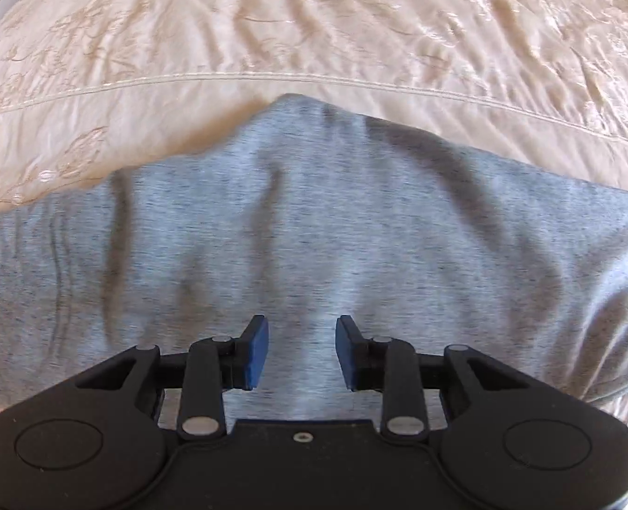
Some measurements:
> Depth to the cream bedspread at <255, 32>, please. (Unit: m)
Roughly 0.27 meters
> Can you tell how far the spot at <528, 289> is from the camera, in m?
Roughly 0.21 meters
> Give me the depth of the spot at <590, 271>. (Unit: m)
Roughly 0.21 meters
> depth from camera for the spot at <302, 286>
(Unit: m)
Roughly 0.20 meters
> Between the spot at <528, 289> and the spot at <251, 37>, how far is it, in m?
Roughly 0.31 meters
